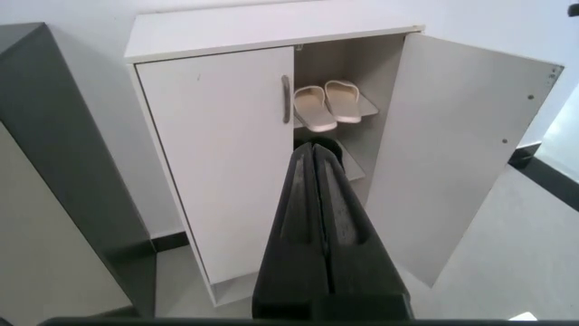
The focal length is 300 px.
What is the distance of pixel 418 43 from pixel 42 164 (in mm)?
671

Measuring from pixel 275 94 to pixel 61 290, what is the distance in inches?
25.45

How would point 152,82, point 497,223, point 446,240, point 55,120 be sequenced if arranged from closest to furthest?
point 152,82, point 55,120, point 446,240, point 497,223

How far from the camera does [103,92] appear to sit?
0.703 meters

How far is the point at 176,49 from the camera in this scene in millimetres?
437

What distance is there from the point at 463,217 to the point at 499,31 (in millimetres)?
738

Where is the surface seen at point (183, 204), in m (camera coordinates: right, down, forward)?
(-0.213, 0.078, 0.616)

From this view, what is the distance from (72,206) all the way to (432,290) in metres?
1.037

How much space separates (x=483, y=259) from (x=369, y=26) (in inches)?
38.51

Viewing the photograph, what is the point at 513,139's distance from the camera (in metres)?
0.487

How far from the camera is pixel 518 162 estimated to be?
1439 millimetres

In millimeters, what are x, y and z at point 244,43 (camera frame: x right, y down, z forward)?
(-65, -186, 456)

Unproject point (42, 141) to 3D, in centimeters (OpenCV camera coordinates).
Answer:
(-40.2, -4.0, 49.2)

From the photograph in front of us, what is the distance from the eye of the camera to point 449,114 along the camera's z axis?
21.71 inches

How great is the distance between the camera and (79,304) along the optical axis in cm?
72.0

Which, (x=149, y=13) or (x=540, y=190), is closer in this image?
(x=149, y=13)

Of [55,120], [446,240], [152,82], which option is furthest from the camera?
[446,240]

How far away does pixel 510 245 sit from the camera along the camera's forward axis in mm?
1119

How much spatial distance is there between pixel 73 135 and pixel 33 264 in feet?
0.884

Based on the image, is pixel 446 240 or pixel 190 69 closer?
pixel 190 69

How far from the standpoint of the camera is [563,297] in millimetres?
1001

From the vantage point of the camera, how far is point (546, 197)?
4.215ft
